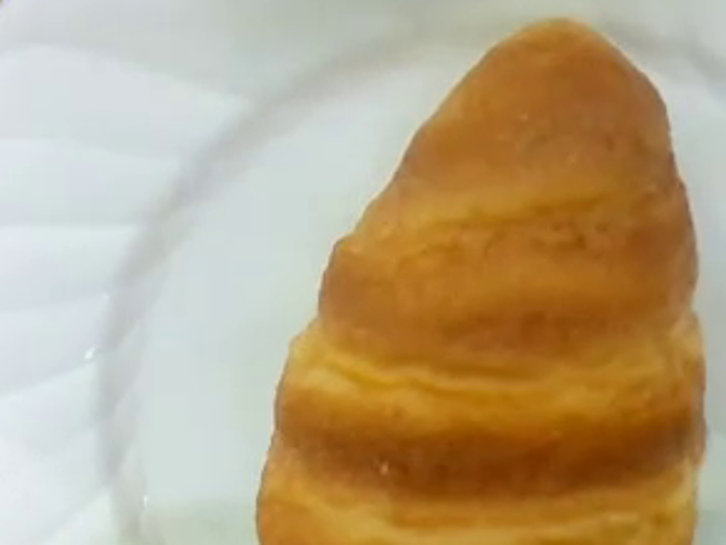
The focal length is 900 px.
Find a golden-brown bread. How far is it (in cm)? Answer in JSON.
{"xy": [473, 508], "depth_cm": 10.1}
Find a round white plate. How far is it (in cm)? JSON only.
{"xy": [187, 98], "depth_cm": 12.5}
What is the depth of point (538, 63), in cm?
10.0
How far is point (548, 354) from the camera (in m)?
0.100
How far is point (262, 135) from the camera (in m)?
0.128
